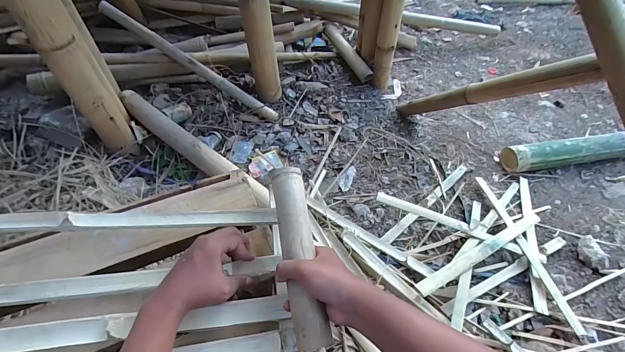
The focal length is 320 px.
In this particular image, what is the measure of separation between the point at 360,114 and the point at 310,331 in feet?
3.266

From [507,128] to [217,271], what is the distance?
4.155 feet

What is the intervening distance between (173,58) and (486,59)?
143.8cm

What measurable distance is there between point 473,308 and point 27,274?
936 millimetres

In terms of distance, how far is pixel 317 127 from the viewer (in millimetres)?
1234

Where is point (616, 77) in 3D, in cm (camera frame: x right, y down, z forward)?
(46.5, -15.0, 49.6)

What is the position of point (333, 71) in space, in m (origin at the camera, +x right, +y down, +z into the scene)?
(0.092, -0.459, 1.430)

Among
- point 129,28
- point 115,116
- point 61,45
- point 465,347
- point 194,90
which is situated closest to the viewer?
point 465,347

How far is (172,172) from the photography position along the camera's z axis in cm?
104.2

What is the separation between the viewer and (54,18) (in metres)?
0.784

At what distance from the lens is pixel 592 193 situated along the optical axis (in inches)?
42.31

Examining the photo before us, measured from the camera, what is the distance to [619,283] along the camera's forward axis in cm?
88.2

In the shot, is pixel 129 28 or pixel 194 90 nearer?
pixel 129 28

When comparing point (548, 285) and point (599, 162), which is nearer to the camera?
point (548, 285)

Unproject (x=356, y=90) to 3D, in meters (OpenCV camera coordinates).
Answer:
(0.183, -0.355, 1.351)

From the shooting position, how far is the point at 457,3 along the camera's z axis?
1.948 metres

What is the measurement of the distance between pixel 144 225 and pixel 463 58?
5.416 feet

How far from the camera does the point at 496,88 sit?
0.797 metres

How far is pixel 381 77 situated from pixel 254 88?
52.2 centimetres

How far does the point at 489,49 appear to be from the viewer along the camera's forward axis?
1.653 metres

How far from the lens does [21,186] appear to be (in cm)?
97.5

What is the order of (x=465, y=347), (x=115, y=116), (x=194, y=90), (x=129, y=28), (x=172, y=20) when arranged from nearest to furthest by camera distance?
(x=465, y=347)
(x=115, y=116)
(x=129, y=28)
(x=194, y=90)
(x=172, y=20)
